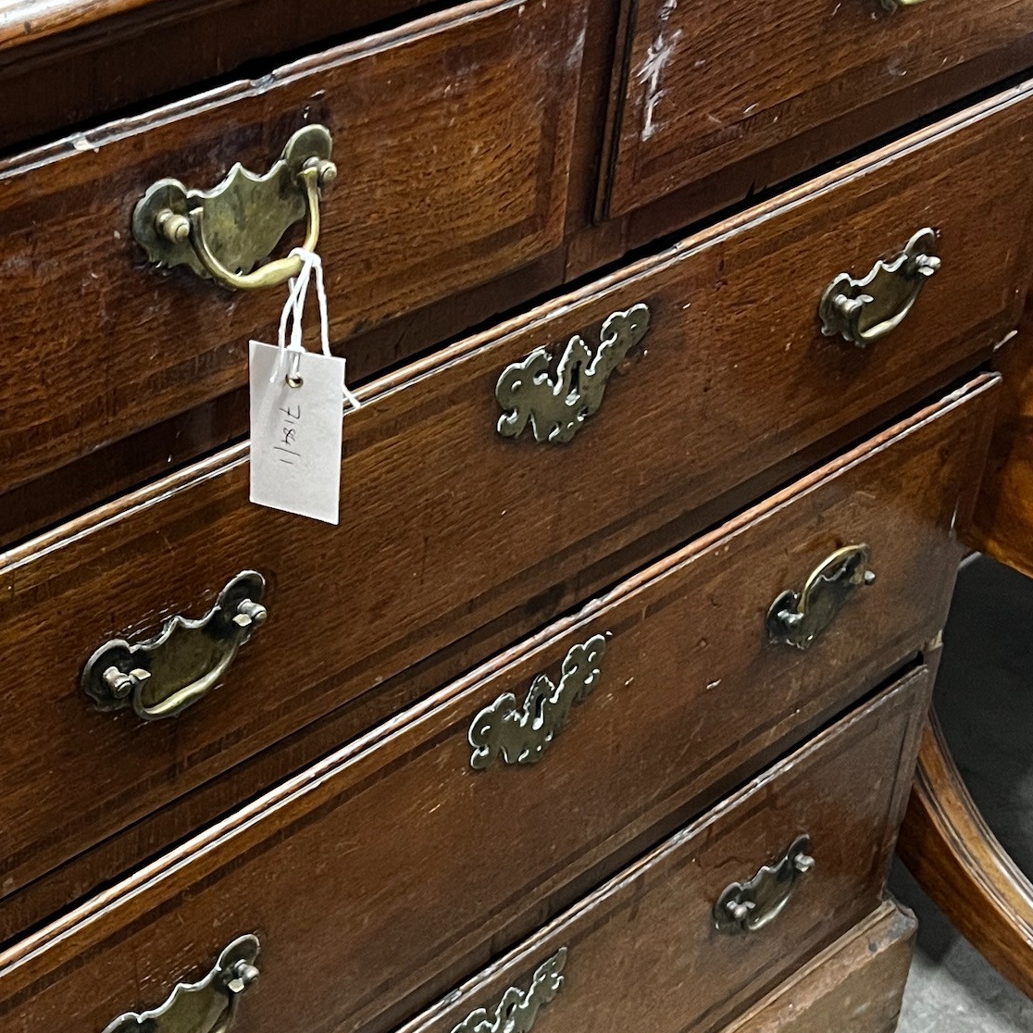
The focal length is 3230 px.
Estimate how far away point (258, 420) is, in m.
1.417
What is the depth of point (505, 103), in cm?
146.9
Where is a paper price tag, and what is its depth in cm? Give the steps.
Position in the image: (296, 429)
Edges: (294, 352), (304, 515)
Apparent size = √((304 − 294)² + (515 − 352)²) = 163 px
Actual size ≈ 7.2 cm
Depth = focal length × actual size ÷ apparent size = 3230 × 7.2 ÷ 163 = 142.7 cm
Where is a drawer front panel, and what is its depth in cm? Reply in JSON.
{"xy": [408, 523], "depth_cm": 156.0}
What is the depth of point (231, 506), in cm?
146.1
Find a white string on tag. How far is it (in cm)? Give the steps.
Position in the image: (299, 320)
Edges: (299, 385), (304, 253)
Apparent size = √((304 − 299)² + (385 − 253)²) = 132 px
Actual size ≈ 5.8 cm
Depth = focal length × actual size ÷ apparent size = 3230 × 5.8 ÷ 132 = 141.9 cm
